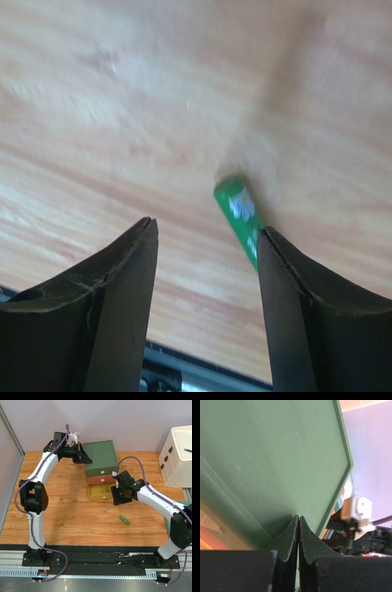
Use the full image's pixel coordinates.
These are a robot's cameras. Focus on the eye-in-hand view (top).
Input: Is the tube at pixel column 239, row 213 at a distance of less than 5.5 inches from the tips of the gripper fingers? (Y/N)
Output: Y
